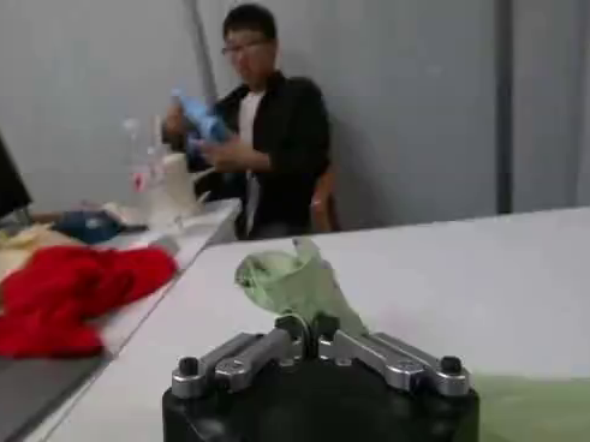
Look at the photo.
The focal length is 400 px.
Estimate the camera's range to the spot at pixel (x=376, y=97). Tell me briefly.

It's roughly 1.76 m from the lens.

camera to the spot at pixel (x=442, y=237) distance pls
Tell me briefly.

About 0.57 m.

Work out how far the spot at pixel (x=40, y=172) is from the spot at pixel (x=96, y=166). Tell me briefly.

Just about 0.36 m.

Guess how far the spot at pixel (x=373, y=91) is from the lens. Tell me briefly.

1.76 m.

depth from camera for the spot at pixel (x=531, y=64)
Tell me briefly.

Depth: 1.63 m.

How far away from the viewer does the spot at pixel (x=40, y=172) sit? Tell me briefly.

2.15 m.

